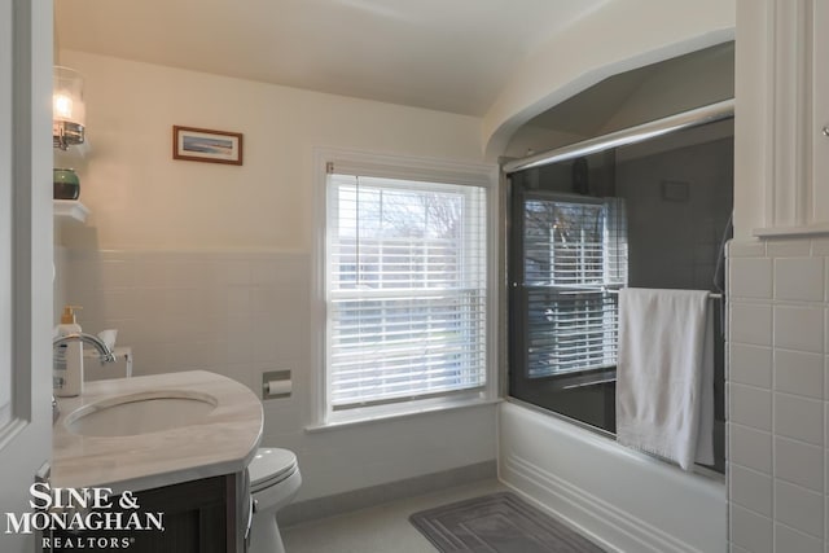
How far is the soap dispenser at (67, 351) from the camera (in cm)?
137.9
